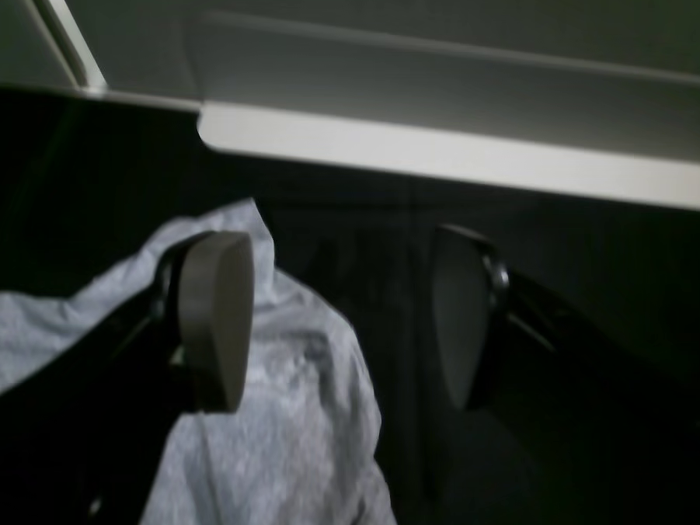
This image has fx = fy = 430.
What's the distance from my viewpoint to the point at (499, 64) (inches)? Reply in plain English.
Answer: Somewhere near 15.0 in.
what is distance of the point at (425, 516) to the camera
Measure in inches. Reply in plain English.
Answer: That's 12.0 in.
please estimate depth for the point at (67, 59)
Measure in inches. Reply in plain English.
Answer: 16.1 in or so.
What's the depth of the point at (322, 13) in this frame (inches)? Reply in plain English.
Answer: Maybe 13.7 in.
